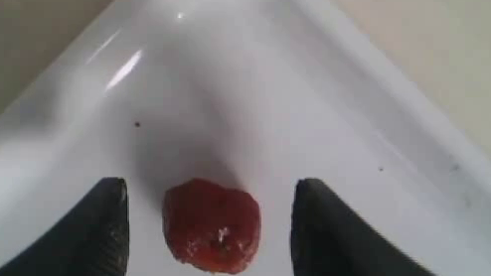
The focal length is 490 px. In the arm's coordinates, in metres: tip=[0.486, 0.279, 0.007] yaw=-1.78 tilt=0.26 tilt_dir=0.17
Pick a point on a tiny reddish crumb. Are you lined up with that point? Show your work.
Tiny reddish crumb: pixel (212, 221)
Going straight down, the gripper lands at: (209, 195)
Error right in the image: about 0.001 m
Error up in the image: about -0.005 m
Image right, in the arm's axes = (cos(yaw), sin(yaw)) = (cos(-1.78), sin(-1.78)) = (-0.208, -0.978)
Image up, in the arm's axes = (-sin(yaw), cos(yaw)) = (0.978, -0.208)
Move = error right * image right + error up * image up = 0.001 * (-0.208, -0.978) + (-0.005) * (0.978, -0.208) = (-0.005, 0.000) m
Target = tip + move = (0.486, 0.279) + (-0.005, 0.000) = (0.481, 0.279) m
Length of the move = sqrt((-0.005)^2 + 0.000^2) = 0.005 m
Lined up (within 0.02 m)? 0.005 < 0.02, so yes
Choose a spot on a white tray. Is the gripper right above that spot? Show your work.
White tray: pixel (246, 79)
Going straight down, the gripper lands at: (209, 195)
Error right in the image: about 0.009 m
Error up in the image: about 0.030 m
Image right, in the arm's axes = (cos(yaw), sin(yaw)) = (cos(-1.78), sin(-1.78)) = (-0.208, -0.978)
Image up, in the arm's axes = (-sin(yaw), cos(yaw)) = (0.978, -0.208)
Move = error right * image right + error up * image up = 0.009 * (-0.208, -0.978) + 0.030 * (0.978, -0.208) = (0.027, -0.015) m
Target = tip + move = (0.486, 0.279) + (0.027, -0.015) = (0.513, 0.264) m
Length of the move = sqrt(0.027^2 + (-0.015)^2) = 0.031 m
Lined up (within 0.02 m)? 0.031 >= 0.02, so no
